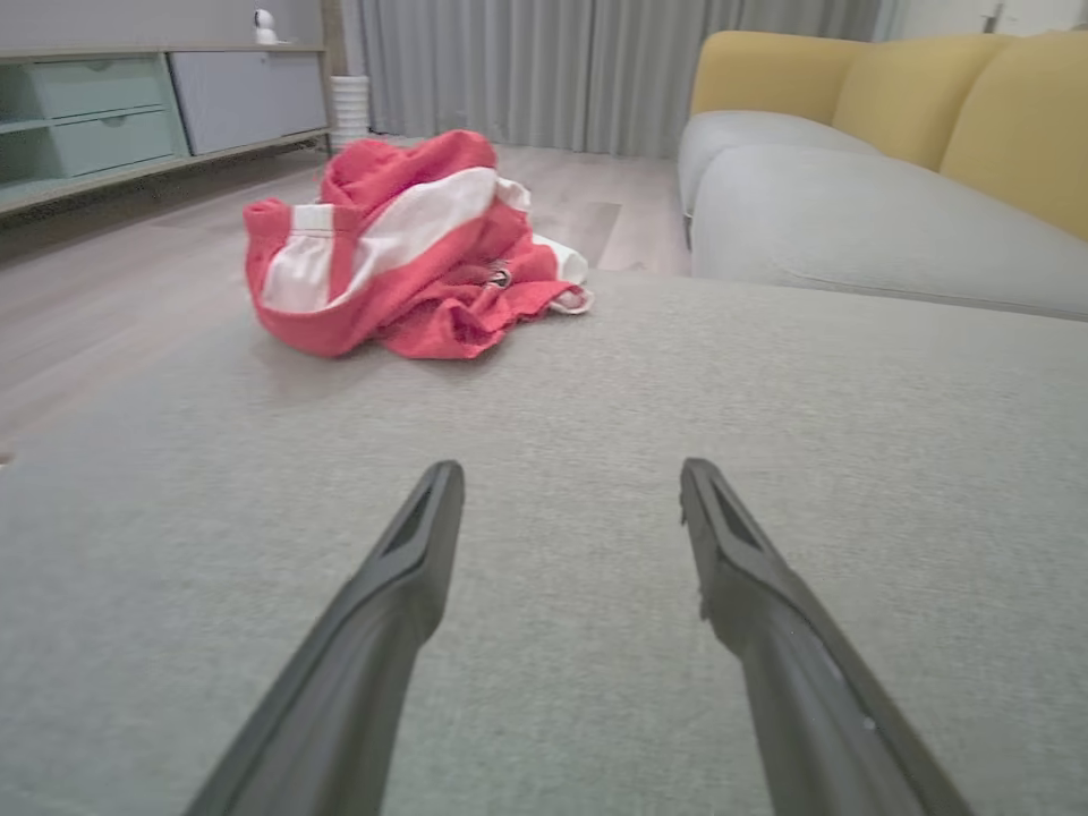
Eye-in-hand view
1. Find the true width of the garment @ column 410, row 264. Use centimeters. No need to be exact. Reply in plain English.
To fit around the garment @ column 410, row 264, the fingers should spread 19 centimeters.
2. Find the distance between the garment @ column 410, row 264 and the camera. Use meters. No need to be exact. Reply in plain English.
In this image, the depth of the garment @ column 410, row 264 is roughly 0.33 meters.
